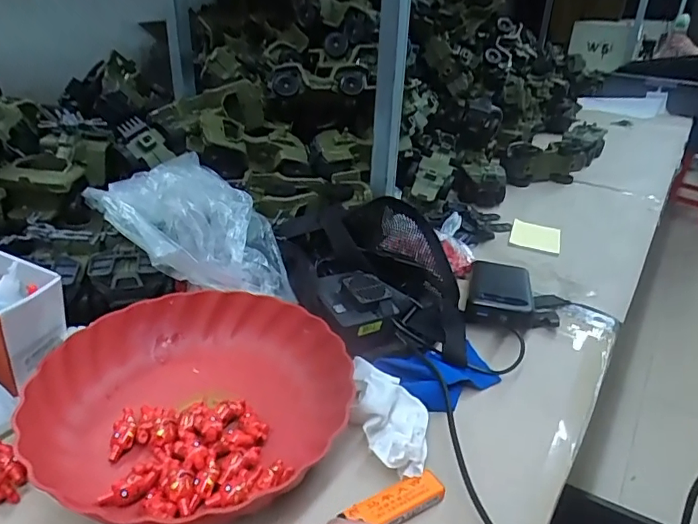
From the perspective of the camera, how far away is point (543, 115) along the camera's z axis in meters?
1.510

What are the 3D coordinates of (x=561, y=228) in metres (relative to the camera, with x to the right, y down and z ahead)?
(0.379, -0.060, 0.897)

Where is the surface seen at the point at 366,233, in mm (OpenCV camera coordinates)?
(24, -41, 717)

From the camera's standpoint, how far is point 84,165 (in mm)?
660

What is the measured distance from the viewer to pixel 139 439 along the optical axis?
15.39 inches

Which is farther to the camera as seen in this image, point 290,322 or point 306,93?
point 306,93

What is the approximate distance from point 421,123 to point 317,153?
0.307 metres

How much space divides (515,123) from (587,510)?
2.976 feet

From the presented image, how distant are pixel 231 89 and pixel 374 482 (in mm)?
667

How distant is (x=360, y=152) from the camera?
0.921 meters

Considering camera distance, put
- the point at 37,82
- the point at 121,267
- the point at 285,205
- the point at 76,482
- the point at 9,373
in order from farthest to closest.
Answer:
the point at 37,82
the point at 285,205
the point at 121,267
the point at 9,373
the point at 76,482

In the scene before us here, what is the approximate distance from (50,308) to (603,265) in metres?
0.742

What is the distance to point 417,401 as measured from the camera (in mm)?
434

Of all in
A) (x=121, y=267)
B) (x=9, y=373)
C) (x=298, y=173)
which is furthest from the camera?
(x=298, y=173)

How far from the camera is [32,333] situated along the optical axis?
46.6 cm

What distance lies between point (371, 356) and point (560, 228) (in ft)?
1.818

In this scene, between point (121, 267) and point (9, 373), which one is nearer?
point (9, 373)

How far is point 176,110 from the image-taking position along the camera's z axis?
0.811 meters

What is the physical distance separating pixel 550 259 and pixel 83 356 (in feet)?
2.127

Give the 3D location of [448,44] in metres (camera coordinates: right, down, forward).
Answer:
(0.254, -0.555, 1.282)

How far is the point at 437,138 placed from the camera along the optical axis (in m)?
1.176

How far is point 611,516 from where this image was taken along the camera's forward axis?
1030 mm
